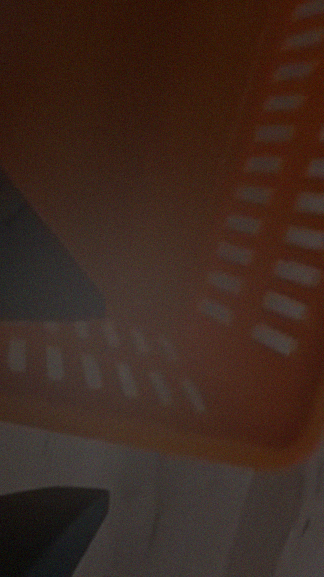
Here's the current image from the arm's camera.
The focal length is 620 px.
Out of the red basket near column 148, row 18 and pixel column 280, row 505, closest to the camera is the red basket near column 148, row 18.
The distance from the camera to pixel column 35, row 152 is 14.6 cm.
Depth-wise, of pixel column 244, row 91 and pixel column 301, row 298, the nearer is pixel column 301, row 298.
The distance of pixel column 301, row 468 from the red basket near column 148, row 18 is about 12.6 cm.
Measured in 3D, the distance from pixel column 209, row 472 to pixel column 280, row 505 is 2.6 cm.
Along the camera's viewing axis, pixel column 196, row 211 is 15.6 cm out.
